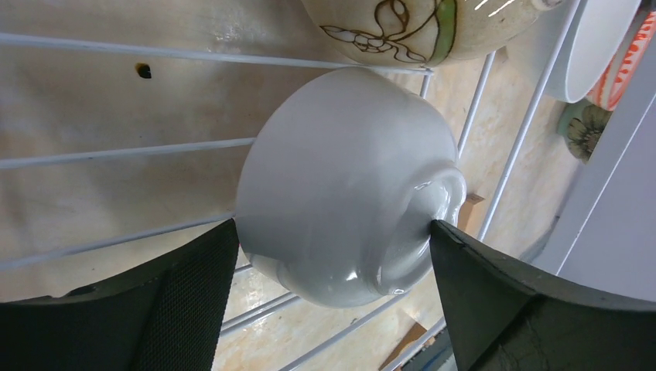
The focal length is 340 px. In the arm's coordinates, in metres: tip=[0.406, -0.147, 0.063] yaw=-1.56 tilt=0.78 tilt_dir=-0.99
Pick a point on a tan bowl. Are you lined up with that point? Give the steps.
Tan bowl: at (403, 26)
Going straight down, the gripper lands at: (333, 228)
Offset right in the picture: about 0.013 m
Offset up in the picture: about 0.082 m
Picture right, in the arm's axes = (cos(yaw), sin(yaw)) = (cos(-1.56), sin(-1.56)) = (0.011, -1.000)
Picture up, in the arm's axes = (-sin(yaw), cos(yaw)) = (1.000, 0.011)
Move = offset right * picture right + offset up * picture up = 0.013 * (0.011, -1.000) + 0.082 * (1.000, 0.011) = (0.082, -0.012) m
Goal = tip + move = (0.406, -0.147) + (0.082, -0.012) = (0.488, -0.159) m
Length of the move = sqrt(0.082^2 + (-0.012)^2) = 0.083 m
Lined up (within 0.02 m)? 0.083 >= 0.02, so no
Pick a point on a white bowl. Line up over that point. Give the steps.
White bowl: at (348, 178)
Going straight down, the gripper lands at: (333, 228)
Offset right in the picture: about -0.013 m, ignoring height (the point only appears right of the landing spot because of the viewpoint)
Offset up in the picture: about 0.037 m
Picture right, in the arm's axes = (cos(yaw), sin(yaw)) = (cos(-1.56), sin(-1.56)) = (0.011, -1.000)
Picture up, in the arm's axes = (-sin(yaw), cos(yaw)) = (1.000, 0.011)
Move = offset right * picture right + offset up * picture up = -0.013 * (0.011, -1.000) + 0.037 * (1.000, 0.011) = (0.037, 0.013) m
Goal = tip + move = (0.406, -0.147) + (0.037, 0.013) = (0.443, -0.134) m
Length of the move = sqrt(0.037^2 + 0.013^2) = 0.039 m
Lined up before the move (within 0.02 m)? 0.039 >= 0.02, so no
